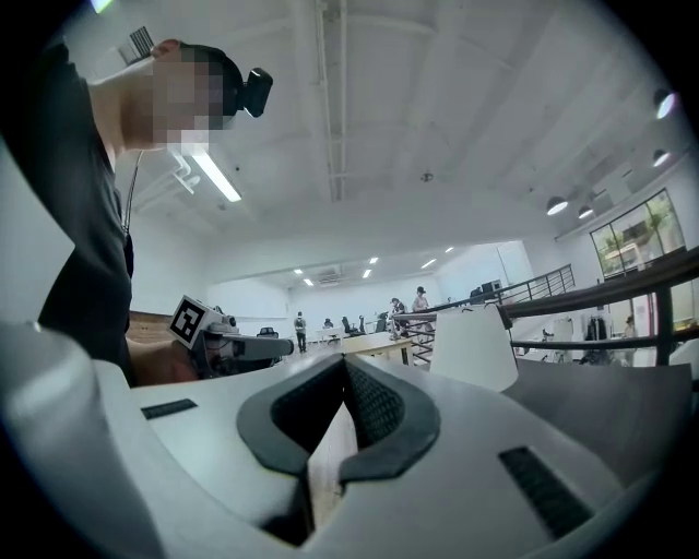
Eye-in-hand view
Need depth of the lamp seen at (472, 347) from the camera. Round it. -> That's 0.3 m.
Depth of the surface at (475, 158) from the viewer? Round it. -> Depth: 2.5 m.
Which of the surface at (307, 163) or the surface at (262, 195) is the shorter distance from the camera? -> It looks like the surface at (307, 163) is nearer.
How far into the scene is the surface at (429, 169), counting from the camera? Round it. -> It's 2.9 m away.
Checking: how far is the surface at (327, 137) from my camera right now? Round it. -> That's 1.9 m.
I'd like the distance from the camera to the surface at (295, 182). Round it. -> Maybe 2.6 m.
